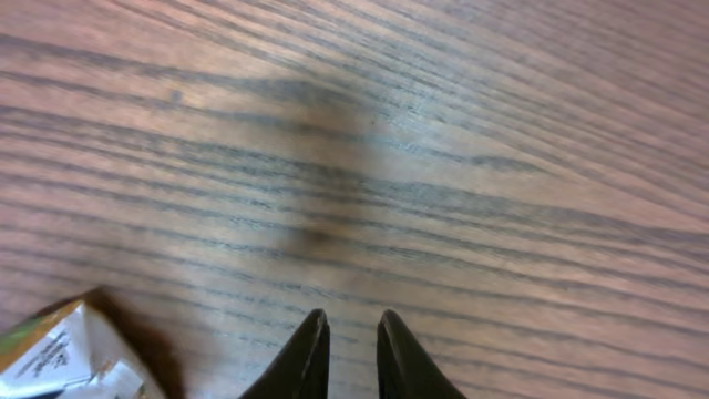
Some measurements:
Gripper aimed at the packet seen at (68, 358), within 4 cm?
No
